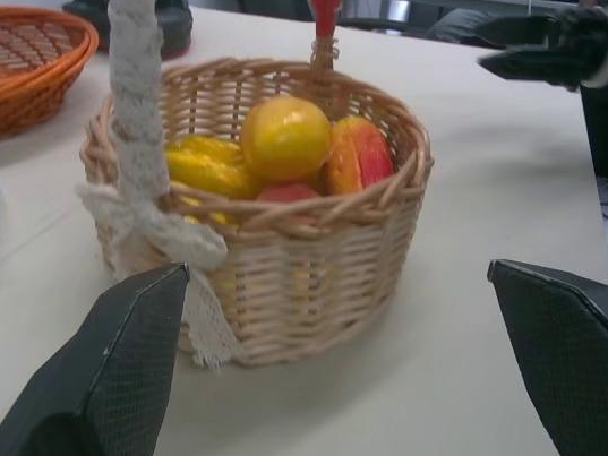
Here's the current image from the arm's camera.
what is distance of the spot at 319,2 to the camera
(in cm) 28.8 cm
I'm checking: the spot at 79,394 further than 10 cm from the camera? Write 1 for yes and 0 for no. 0
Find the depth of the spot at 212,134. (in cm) 33.7 cm
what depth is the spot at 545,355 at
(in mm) 81 mm
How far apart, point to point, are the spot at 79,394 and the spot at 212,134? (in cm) 30.0 cm
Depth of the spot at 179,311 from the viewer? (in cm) 9.6 cm
